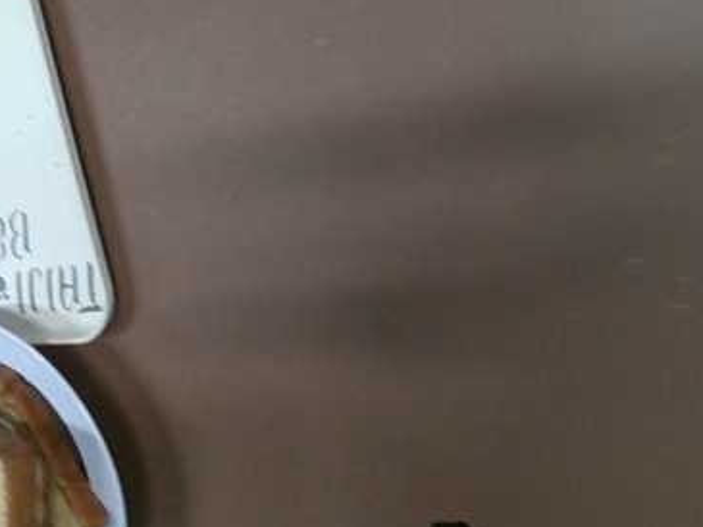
Input: Compute the depth of the spot at (183, 235) in camera coordinates.
Output: Somewhere near 401mm.
Input: Figure out whether the spot at (14, 327) or the spot at (247, 66) is nearer the camera.
Output: The spot at (247, 66) sits closer.
Input: What distance is the spot at (567, 441) from the camera at?
Output: It's 346mm away.
Input: What is the direct line distance between the spot at (247, 66) and the spot at (60, 499)?
Output: Close to 282mm.
Input: Camera-to-spot at (60, 499) range?
Output: Depth: 436mm.
Input: Quick one: depth of the spot at (349, 466)?
Output: That's 398mm.
Input: Quick one: depth of the spot at (476, 72)?
Output: Roughly 318mm from the viewpoint.
Input: So how far is the spot at (567, 441) from the spot at (14, 327)?
Output: Straight line: 344mm.
